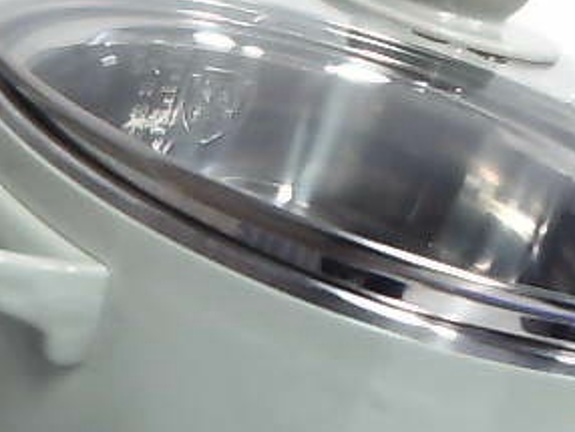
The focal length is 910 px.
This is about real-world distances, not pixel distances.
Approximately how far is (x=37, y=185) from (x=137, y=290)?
3.2 cm

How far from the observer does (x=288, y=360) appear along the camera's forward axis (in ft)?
0.569

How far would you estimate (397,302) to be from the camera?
6.65 inches

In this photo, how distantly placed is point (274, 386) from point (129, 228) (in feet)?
0.138

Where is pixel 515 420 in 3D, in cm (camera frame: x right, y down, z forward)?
(4.5, 4.0, 18.0)

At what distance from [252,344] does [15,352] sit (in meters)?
0.062

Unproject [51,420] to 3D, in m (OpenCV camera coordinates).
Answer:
(-0.053, 0.046, 0.198)

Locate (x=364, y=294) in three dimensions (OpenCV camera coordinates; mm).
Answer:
(14, 14, 168)

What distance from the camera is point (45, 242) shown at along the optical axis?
18.4cm

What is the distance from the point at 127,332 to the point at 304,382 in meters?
0.038

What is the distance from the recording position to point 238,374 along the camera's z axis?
176 millimetres

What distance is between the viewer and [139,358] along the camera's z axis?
18.3cm

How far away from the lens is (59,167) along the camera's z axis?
0.610 feet

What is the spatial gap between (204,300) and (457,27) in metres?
0.120

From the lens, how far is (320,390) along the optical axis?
17.4 centimetres

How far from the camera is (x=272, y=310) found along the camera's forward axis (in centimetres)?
17.1

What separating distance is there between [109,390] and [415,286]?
0.068 m

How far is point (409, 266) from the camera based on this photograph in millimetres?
168
